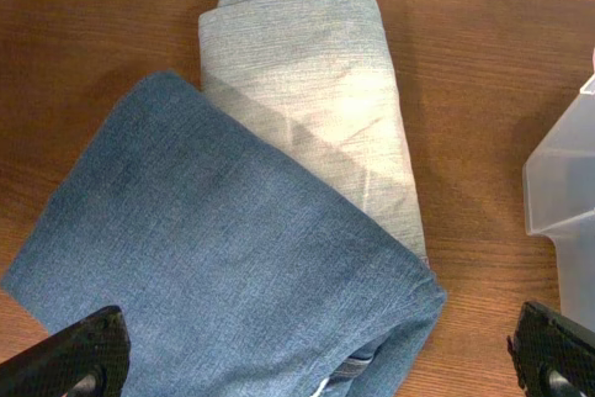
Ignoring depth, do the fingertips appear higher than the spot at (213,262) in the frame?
No.
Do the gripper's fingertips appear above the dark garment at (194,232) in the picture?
No.
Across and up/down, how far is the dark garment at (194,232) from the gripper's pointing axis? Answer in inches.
Go 3.0 in to the left and 2.2 in down.
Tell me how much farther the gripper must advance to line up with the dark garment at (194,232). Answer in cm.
Roughly 12.5 cm ahead of the tips.
